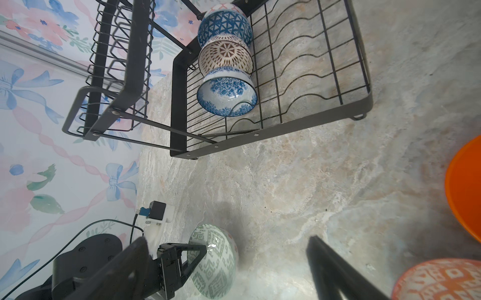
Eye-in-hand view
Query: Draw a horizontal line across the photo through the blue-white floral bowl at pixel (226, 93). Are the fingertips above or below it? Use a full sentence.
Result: In the photo, the fingertips are below the blue-white floral bowl at pixel (226, 93).
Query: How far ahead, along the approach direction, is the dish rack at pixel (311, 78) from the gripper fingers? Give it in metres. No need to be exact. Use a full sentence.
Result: In the gripper's forward direction, the gap from the tips to the dish rack at pixel (311, 78) measures 0.24 metres.
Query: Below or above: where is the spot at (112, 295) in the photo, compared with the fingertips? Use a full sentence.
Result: In the photo, the spot at (112, 295) is below the fingertips.
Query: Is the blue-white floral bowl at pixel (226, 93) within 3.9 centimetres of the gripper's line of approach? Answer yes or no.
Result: yes
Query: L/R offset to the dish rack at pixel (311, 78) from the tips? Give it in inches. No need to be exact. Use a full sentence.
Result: The arm's lateral step to align the jaws with the dish rack at pixel (311, 78) is 6 inches to the right.
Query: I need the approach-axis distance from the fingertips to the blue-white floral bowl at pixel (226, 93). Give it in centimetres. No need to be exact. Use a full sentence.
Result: To be level with the blue-white floral bowl at pixel (226, 93), the gripper must still advance 33 centimetres.
